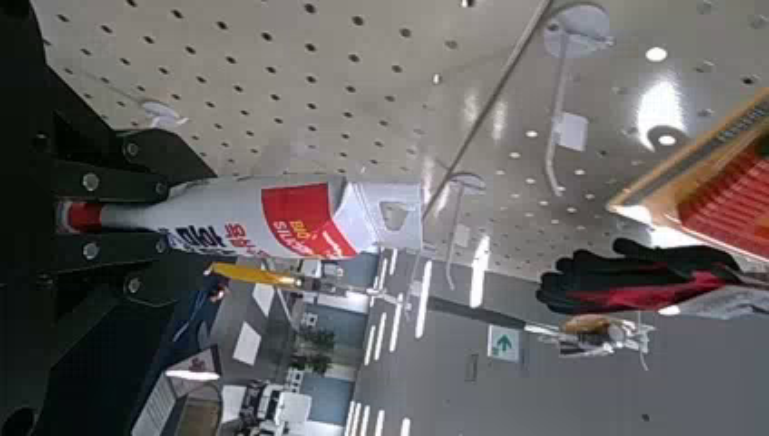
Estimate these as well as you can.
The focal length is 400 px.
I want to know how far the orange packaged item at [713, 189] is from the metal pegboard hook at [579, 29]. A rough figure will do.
106 mm
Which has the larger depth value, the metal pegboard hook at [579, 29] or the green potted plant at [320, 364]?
The green potted plant
